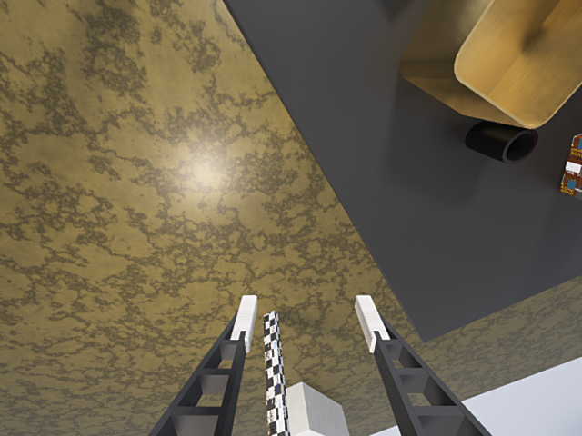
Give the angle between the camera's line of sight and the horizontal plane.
56°.
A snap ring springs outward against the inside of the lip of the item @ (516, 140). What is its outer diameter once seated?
25 mm.
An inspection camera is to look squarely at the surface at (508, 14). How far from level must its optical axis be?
90°.
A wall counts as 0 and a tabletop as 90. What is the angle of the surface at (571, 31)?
0°.
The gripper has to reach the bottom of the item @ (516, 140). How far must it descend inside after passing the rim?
42 mm.
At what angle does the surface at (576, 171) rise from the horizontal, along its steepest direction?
90°.
